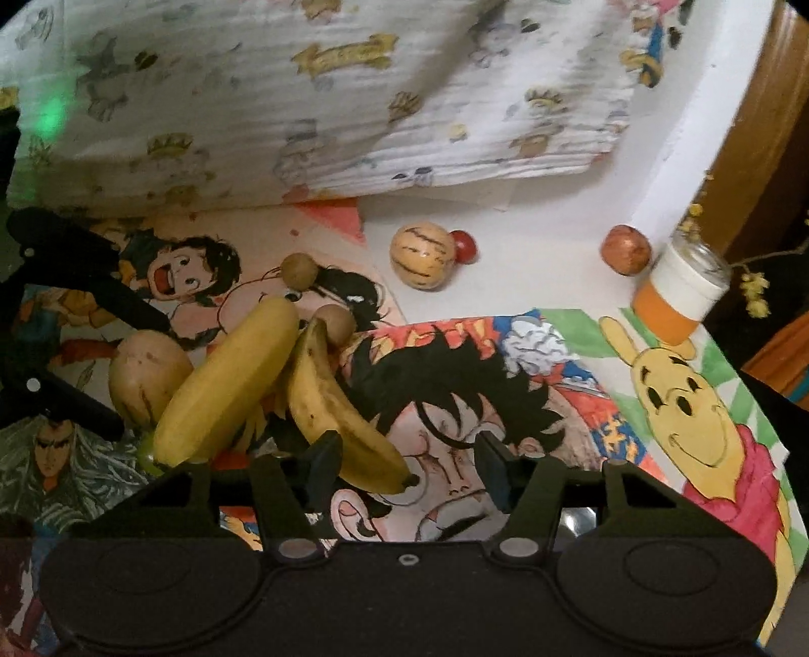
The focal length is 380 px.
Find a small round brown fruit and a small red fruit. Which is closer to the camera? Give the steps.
Small round brown fruit: pixel (331, 324), depth: about 23.4 cm
Small red fruit: pixel (465, 246), depth: about 33.4 cm
Depths: 23.4 < 33.4
Closer to the camera: small round brown fruit
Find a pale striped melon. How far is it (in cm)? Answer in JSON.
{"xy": [422, 255], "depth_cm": 27.4}
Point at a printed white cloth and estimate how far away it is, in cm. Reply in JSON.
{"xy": [354, 101], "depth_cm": 23.7}
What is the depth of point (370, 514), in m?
0.180
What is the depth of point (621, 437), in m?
0.236
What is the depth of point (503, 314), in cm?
31.5
